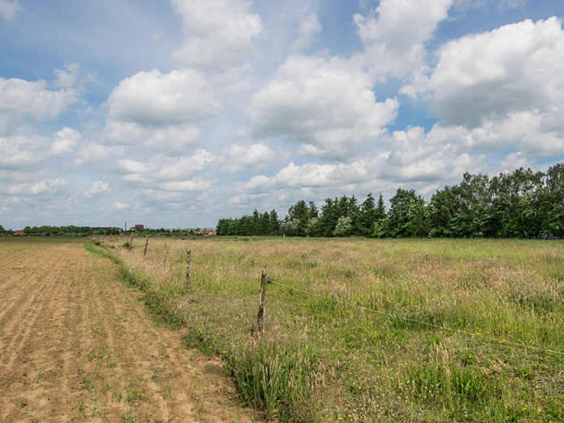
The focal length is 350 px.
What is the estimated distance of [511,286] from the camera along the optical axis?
30.9 feet

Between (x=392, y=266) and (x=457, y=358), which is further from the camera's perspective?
(x=392, y=266)

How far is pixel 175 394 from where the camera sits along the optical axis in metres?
6.24

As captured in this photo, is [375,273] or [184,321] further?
[375,273]

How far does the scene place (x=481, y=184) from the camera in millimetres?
69208

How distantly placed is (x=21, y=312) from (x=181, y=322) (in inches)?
225

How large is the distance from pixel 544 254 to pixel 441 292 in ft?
51.7

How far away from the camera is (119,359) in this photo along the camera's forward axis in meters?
8.10

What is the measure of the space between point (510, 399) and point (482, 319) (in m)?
3.48

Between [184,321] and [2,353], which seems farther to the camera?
[184,321]

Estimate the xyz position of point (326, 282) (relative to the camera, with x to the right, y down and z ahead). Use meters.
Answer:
(1.81, 2.75, 13.09)

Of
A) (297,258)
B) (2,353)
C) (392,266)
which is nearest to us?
(2,353)

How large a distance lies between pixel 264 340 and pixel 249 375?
2.14 ft

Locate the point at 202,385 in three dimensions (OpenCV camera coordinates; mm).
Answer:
(-1342, 3195, 6619)

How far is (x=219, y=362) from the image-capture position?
7725 millimetres

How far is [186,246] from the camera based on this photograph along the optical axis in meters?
47.4

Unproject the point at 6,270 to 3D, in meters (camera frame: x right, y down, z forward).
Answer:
(-16.43, 3.84, 25.09)

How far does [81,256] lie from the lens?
130 feet

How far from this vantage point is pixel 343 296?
10.6m

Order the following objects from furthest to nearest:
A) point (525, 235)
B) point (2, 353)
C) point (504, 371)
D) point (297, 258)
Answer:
point (525, 235)
point (297, 258)
point (2, 353)
point (504, 371)

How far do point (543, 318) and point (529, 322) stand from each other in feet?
2.32

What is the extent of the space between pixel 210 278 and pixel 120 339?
20.2 feet

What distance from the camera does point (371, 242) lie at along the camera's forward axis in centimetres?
4478
